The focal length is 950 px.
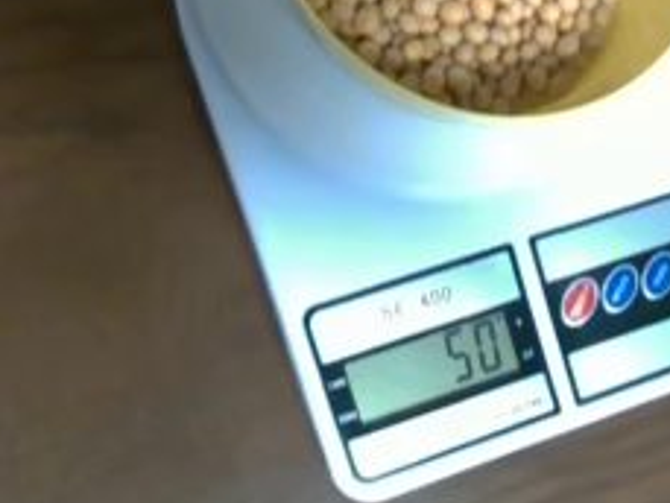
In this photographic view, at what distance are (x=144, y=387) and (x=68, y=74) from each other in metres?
0.098

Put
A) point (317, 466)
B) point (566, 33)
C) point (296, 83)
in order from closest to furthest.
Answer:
point (296, 83), point (566, 33), point (317, 466)

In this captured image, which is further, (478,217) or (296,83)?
(478,217)

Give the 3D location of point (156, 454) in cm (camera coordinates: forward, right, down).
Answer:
(29.2, -5.3, 6.2)

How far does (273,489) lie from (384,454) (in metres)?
0.038

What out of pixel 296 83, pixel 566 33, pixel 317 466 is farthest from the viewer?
pixel 317 466

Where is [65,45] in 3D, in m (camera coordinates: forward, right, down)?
(0.310, -0.080, -0.062)

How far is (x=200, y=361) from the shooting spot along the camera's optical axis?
0.977ft

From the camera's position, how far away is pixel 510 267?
0.947 ft

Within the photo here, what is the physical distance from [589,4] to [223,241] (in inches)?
5.16

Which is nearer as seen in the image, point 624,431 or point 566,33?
point 566,33

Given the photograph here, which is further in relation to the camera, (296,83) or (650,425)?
(650,425)

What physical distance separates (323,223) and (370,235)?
1.4cm

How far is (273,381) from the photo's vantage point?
0.299 metres

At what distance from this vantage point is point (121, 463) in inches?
11.46

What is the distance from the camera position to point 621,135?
0.296 meters

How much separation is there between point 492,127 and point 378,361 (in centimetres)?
8.5

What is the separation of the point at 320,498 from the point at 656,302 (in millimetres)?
123

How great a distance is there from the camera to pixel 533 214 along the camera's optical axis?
291 mm

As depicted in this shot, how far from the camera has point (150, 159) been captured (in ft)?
1.006

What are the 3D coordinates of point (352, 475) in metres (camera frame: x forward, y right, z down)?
(0.280, 0.006, 0.067)

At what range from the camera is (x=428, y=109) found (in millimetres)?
229

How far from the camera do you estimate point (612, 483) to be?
30.2 centimetres
